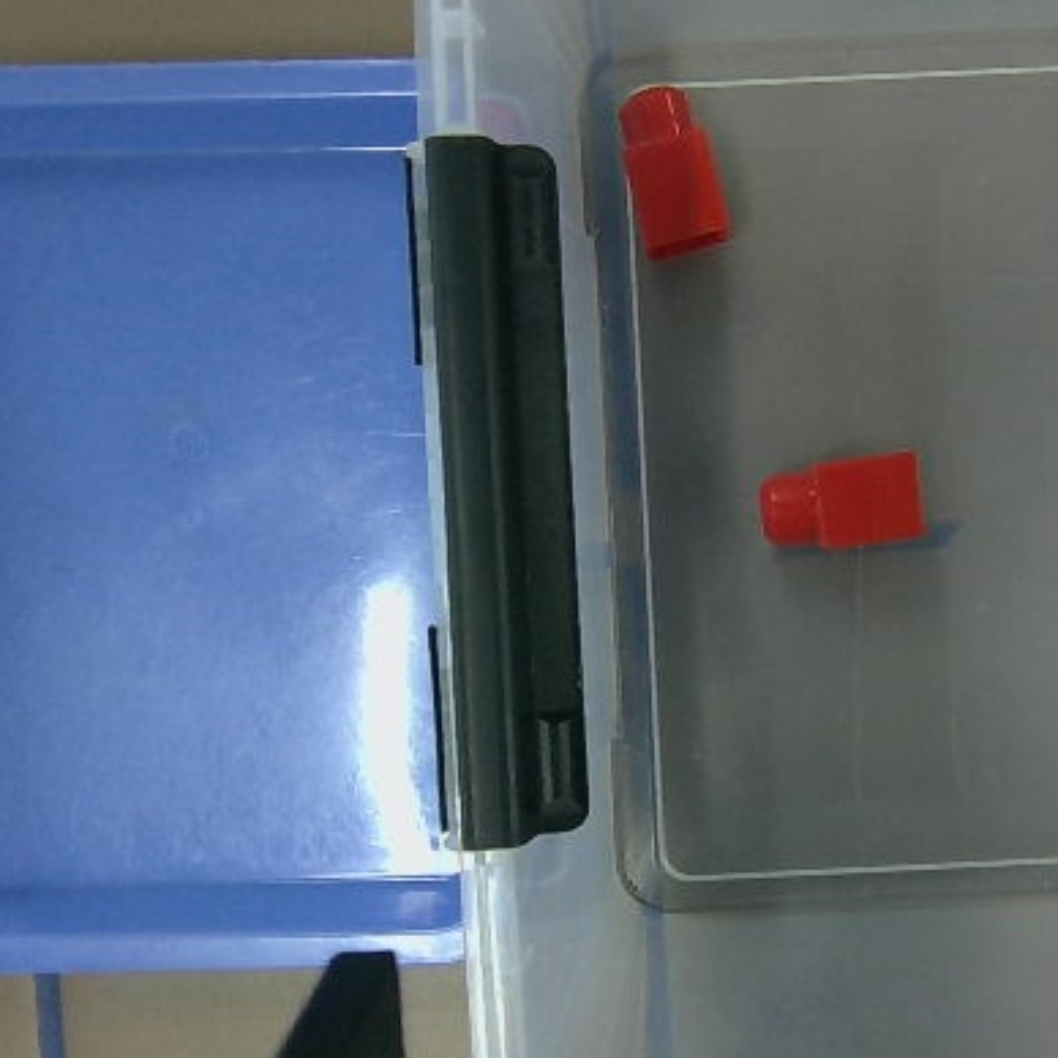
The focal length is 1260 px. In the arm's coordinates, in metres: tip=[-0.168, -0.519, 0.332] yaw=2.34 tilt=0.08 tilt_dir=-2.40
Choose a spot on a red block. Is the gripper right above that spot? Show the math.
Red block: pixel (863, 500)
Where the gripper would land: (728, 632)
Gap right in the image ≈ 0.048 m
Gap up in the image ≈ 0.052 m
Image right, in the arm's axes = (cos(yaw), sin(yaw)) = (cos(2.34), sin(2.34)) = (-0.696, 0.718)
Image up, in the arm's axes = (-sin(yaw), cos(yaw)) = (-0.718, -0.696)
Move = gap right × image right + gap up × image up = 0.048 × (-0.696, 0.718) + 0.052 × (-0.718, -0.696) = (-0.071, -0.002) m
Goal = tip + move = (-0.168, -0.519) + (-0.071, -0.002) = (-0.239, -0.521) m
Distance to move = √((-0.071)² + (-0.002)²) = 0.071 m
Lined up (within 0.02 m)? 0.071 ≥ 0.02, so no
